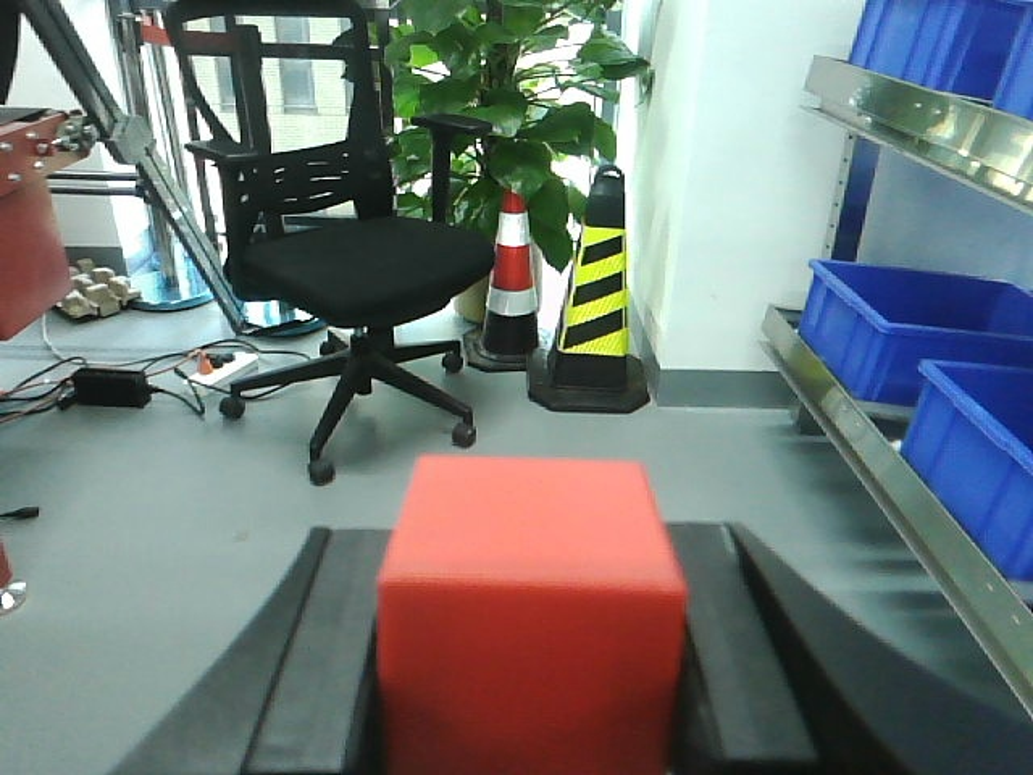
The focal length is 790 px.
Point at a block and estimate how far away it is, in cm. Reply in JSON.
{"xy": [533, 593], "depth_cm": 7.9}
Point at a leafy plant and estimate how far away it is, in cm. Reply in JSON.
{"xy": [501, 63], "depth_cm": 224.4}
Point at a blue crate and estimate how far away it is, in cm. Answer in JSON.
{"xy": [970, 431], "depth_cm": 117.2}
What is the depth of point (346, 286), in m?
1.658
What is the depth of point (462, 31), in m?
2.076
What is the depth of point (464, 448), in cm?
196.1
